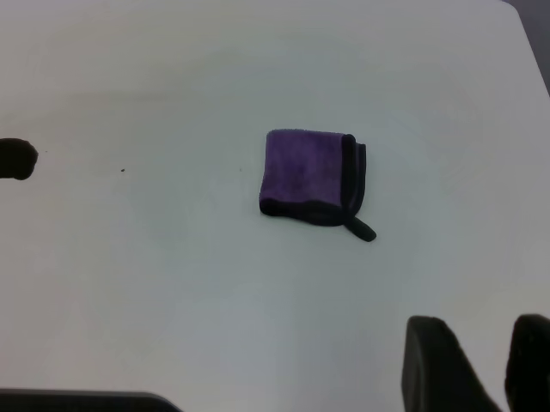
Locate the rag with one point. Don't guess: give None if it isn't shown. (x=309, y=175)
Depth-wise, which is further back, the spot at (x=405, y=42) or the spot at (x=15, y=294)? the spot at (x=405, y=42)
